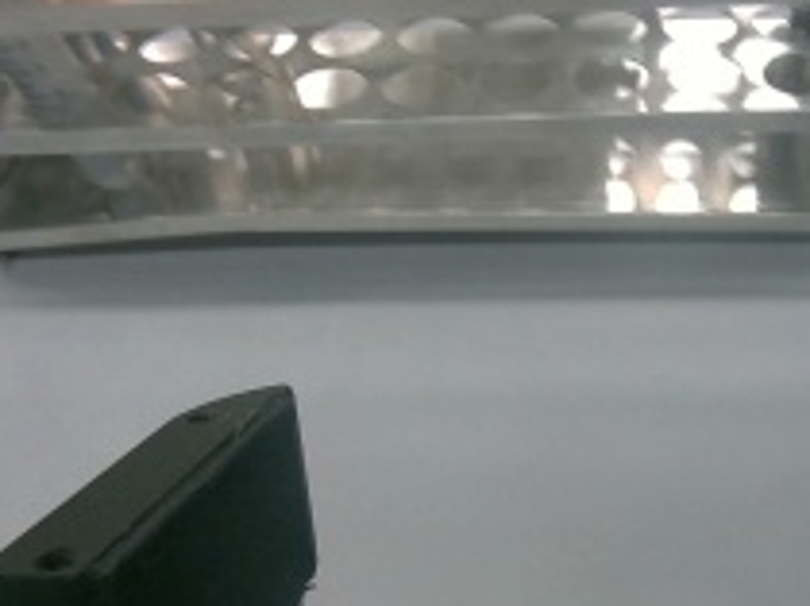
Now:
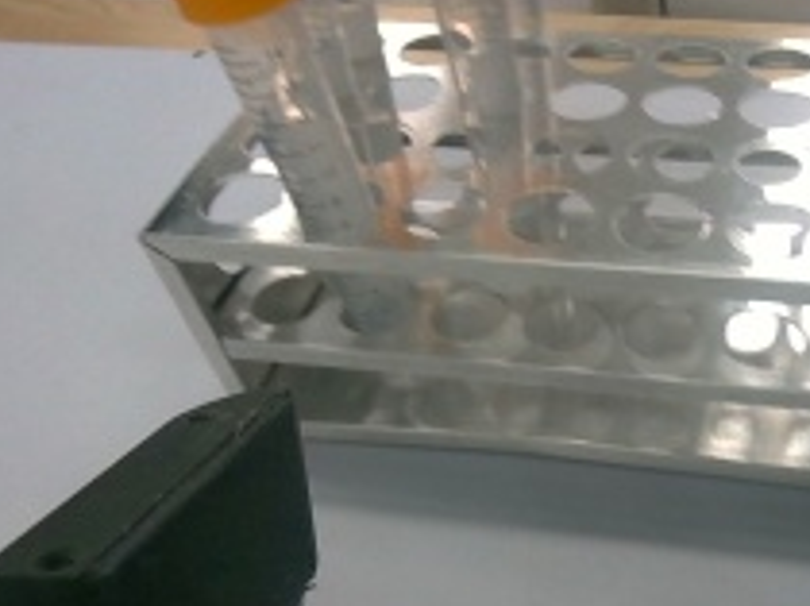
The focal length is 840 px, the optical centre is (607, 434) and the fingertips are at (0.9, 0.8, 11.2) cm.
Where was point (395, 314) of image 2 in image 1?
[116, 82]
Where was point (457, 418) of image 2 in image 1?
[206, 198]
